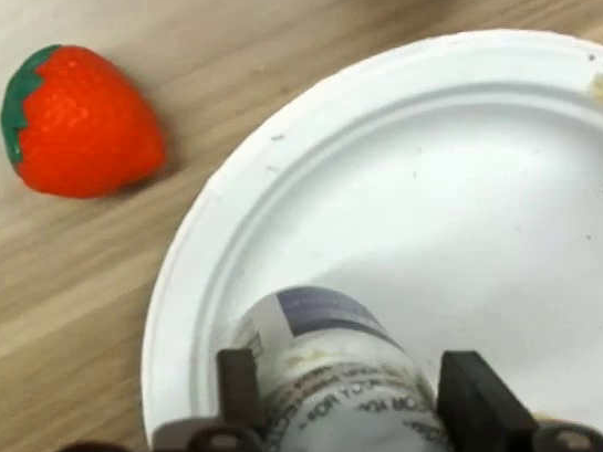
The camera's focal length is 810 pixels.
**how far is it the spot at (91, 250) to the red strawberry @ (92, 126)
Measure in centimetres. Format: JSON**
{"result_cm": 6.0}

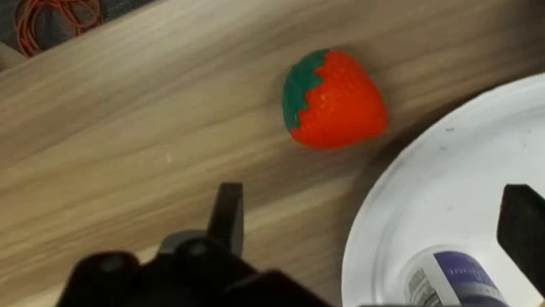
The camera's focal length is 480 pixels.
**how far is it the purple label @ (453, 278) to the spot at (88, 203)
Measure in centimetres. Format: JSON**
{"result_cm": 19.6}

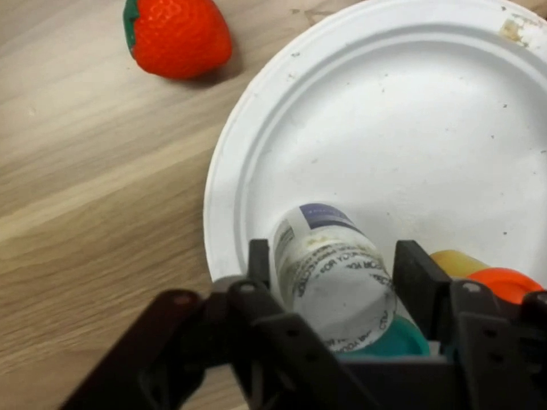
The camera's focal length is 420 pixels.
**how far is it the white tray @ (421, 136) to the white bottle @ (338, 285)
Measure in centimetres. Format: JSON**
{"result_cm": 11.7}

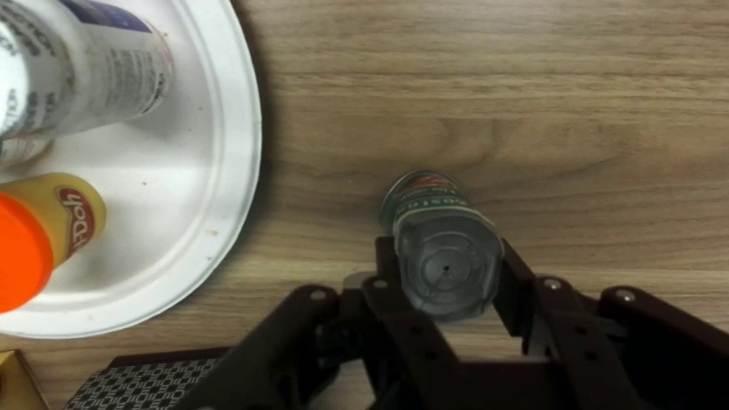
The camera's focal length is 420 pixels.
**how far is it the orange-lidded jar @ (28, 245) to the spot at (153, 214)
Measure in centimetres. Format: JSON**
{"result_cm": 5.6}

